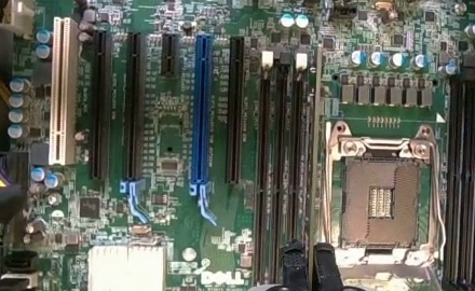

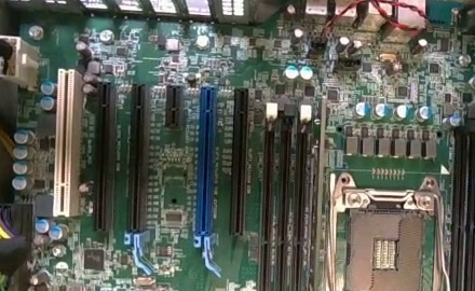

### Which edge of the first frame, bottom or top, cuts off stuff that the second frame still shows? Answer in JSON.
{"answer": "top"}

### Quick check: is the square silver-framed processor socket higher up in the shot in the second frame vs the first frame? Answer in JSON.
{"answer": "no"}

